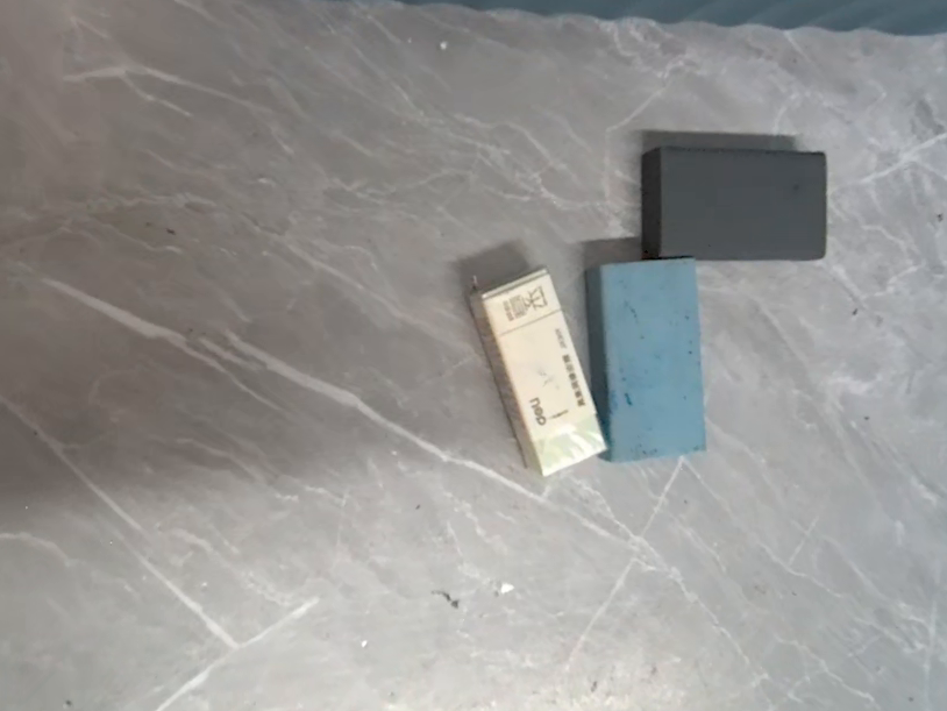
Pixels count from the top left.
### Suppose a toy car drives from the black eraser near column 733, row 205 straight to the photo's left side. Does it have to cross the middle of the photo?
Yes.

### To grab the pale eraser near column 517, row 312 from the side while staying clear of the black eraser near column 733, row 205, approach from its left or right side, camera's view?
Left.

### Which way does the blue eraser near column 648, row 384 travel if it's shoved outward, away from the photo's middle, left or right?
Right.

